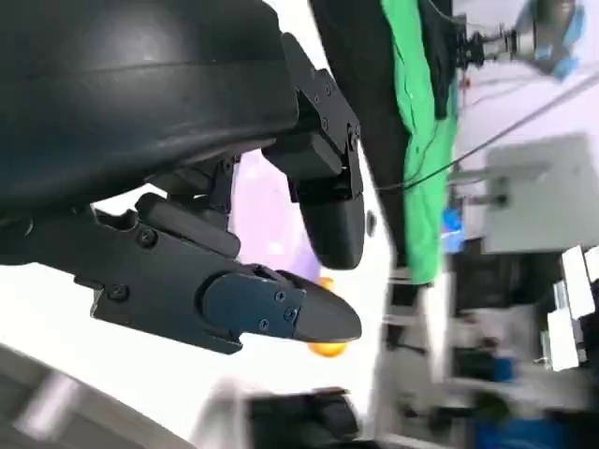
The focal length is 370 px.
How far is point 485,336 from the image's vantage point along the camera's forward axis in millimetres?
4778

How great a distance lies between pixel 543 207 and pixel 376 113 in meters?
0.838

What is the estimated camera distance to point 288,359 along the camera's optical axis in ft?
1.417

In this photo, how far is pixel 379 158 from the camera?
28.54 inches

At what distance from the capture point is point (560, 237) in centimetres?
107.6

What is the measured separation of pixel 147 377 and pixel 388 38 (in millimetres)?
540

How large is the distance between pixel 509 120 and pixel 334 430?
1900 mm

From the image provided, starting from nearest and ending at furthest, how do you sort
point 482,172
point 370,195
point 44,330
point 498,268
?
point 44,330, point 370,195, point 482,172, point 498,268

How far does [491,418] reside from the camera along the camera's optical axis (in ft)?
13.750

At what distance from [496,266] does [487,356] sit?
11.210ft

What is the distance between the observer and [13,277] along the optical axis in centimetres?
18.3

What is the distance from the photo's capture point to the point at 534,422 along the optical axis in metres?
4.046

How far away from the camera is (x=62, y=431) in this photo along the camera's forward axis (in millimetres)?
891

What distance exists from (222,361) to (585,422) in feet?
16.725

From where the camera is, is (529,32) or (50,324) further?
(529,32)

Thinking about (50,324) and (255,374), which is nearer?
(50,324)

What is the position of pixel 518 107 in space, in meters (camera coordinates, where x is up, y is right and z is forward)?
(0.565, 1.011, 1.727)

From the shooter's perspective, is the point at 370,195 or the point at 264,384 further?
the point at 370,195

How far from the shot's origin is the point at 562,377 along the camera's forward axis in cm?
418.9

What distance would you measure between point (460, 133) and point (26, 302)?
2.023 meters

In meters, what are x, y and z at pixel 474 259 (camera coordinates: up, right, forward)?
(-0.172, 0.869, 1.872)

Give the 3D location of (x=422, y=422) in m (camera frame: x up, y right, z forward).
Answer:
(-2.353, 1.408, 4.355)

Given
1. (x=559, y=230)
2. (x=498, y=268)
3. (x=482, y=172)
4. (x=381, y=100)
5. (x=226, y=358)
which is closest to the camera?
(x=226, y=358)
